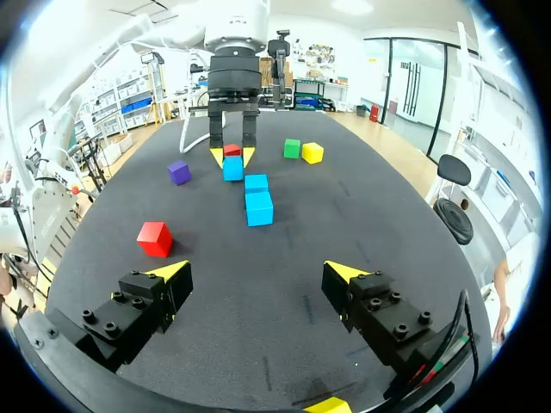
[request] Hey, how wide's the light-blue cube at (259, 202)? Use centimeters. Tell me briefly.
[reply] Roughly 3 cm.
[request] What distance separates the yellow cube at (312, 152) from the camera? Use centimeters. Tell me briefly.
[reply] Maybe 33 cm.
[request] The green cube at (291, 151) — depth? Use centimeters. Tell me briefly.
[reply] Its depth is about 35 cm.
[request] the light-blue cube at (259, 202) or the red cube at (153, 238) nearer to camera
Tell me briefly.
[reply] The red cube, it seems.
